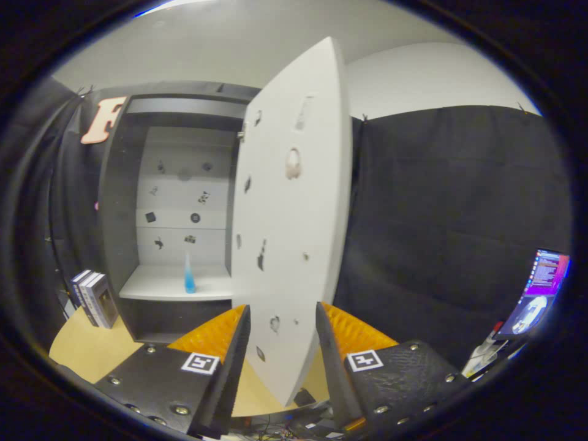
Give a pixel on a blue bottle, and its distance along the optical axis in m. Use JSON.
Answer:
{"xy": [189, 275], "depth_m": 0.486}

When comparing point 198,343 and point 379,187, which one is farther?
point 379,187

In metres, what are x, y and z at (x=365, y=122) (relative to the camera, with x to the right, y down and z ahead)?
(0.431, -0.675, 1.014)

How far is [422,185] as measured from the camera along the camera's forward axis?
0.737 m

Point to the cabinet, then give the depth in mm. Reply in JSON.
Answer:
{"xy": [117, 202], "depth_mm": 410}

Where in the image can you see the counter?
(84, 349)

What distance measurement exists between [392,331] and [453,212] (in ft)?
2.336

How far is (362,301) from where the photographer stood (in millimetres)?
1007

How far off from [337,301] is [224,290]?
90.0cm

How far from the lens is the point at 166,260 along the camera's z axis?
0.641 m

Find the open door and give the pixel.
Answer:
(289, 233)

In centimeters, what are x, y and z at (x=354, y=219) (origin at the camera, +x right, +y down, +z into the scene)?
(34.8, -0.8, 112.3)

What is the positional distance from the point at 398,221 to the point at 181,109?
1003mm

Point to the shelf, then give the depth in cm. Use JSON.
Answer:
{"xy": [163, 286], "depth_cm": 47.2}

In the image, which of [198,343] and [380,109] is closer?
[198,343]

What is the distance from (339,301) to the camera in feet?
3.844

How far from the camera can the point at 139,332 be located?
41.0cm

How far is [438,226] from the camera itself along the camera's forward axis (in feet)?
2.190

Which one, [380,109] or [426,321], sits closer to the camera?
[426,321]

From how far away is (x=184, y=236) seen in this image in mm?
673

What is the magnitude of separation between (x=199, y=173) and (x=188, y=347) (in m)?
0.736

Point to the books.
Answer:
[95, 299]

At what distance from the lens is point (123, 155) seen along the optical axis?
404 mm
